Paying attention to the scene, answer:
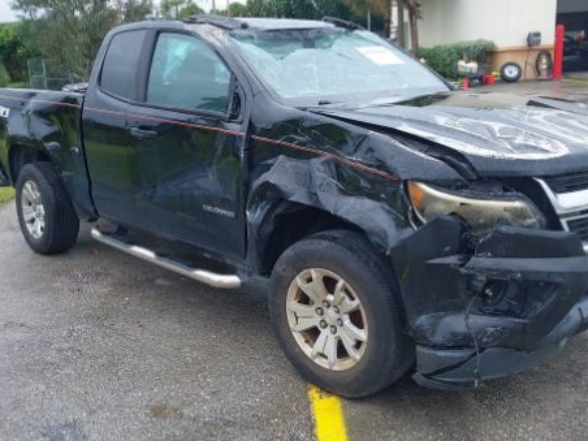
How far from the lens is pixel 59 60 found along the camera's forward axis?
25032 millimetres

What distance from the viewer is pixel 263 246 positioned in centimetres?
380

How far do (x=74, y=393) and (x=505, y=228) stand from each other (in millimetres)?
2343

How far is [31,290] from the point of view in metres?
5.27

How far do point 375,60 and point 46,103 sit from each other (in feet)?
8.58

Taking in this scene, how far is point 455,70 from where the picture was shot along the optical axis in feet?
69.9

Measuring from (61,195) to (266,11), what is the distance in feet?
201

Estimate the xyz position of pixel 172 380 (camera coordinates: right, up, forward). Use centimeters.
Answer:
(-66, -87, 380)

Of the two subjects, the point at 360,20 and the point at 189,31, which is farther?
the point at 360,20

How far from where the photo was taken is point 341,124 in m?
3.35

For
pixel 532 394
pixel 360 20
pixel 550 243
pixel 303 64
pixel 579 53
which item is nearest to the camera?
pixel 550 243

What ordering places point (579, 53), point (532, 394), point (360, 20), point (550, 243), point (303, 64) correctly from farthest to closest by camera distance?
1. point (360, 20)
2. point (579, 53)
3. point (303, 64)
4. point (532, 394)
5. point (550, 243)

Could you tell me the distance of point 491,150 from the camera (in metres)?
3.03

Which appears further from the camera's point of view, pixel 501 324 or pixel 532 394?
pixel 532 394

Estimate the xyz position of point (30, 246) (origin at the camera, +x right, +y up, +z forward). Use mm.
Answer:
(-2315, -229, 6167)

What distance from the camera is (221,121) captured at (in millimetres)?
3972

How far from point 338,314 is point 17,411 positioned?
169 centimetres

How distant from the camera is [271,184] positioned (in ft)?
11.8

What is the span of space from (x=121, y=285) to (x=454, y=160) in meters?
3.14

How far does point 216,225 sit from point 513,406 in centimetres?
188

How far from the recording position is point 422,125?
3288 millimetres

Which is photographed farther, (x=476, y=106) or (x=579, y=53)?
(x=579, y=53)

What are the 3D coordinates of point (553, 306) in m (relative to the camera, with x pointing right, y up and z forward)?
(1.07, -0.35, 2.92)
